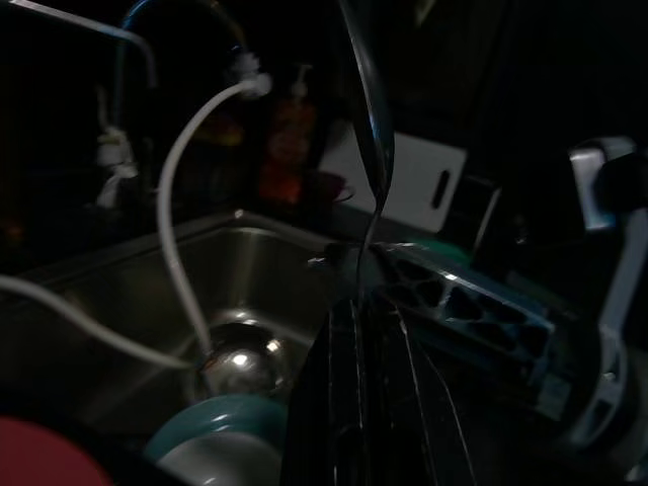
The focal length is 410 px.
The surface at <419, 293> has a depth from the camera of 10.9 centimeters.
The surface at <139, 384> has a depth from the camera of 51.7 centimeters.
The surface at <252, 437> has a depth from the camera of 42.2 centimeters.
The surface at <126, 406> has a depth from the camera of 48.6 centimeters.
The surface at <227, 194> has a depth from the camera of 71.8 centimeters.
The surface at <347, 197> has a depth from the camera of 85.5 centimeters.
